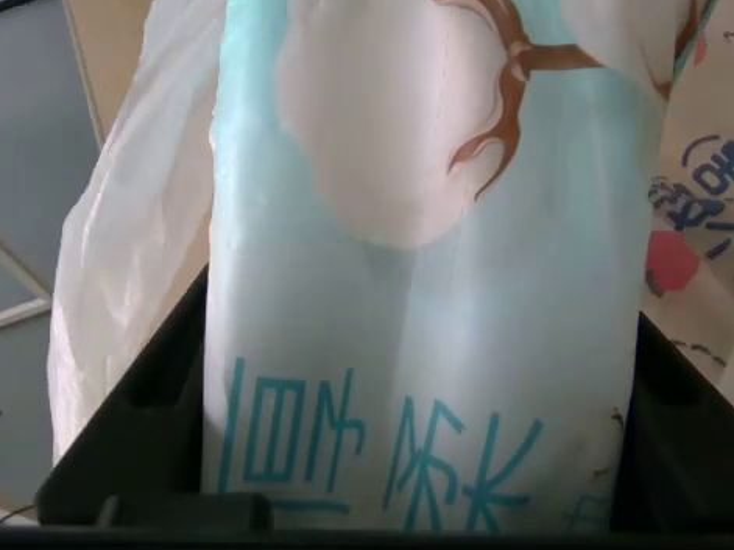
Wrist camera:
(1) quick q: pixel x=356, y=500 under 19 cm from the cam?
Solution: Yep
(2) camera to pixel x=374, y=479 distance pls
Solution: Its depth is about 7.7 cm.
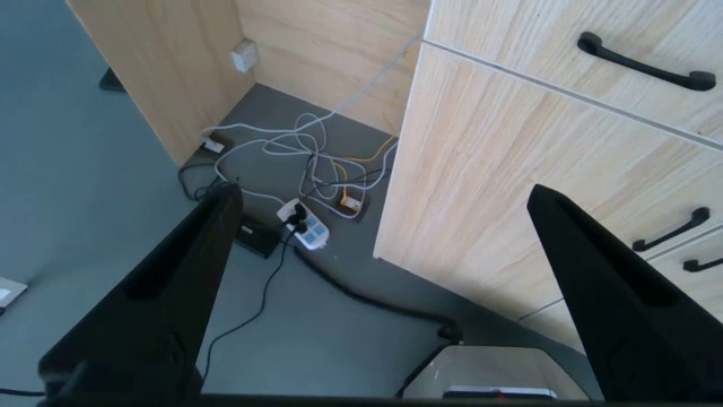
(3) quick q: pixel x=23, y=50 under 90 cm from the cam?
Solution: Nope
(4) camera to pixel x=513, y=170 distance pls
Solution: Its depth is about 55.0 cm.
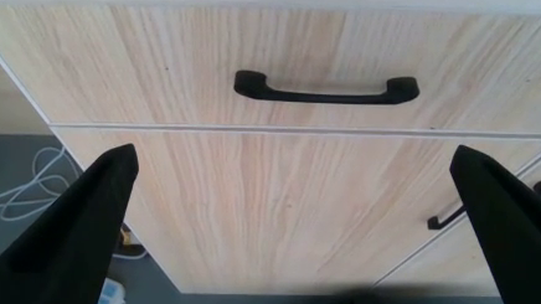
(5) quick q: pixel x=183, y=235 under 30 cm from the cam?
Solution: Nope
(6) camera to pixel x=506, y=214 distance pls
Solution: Its depth is about 10.1 cm.
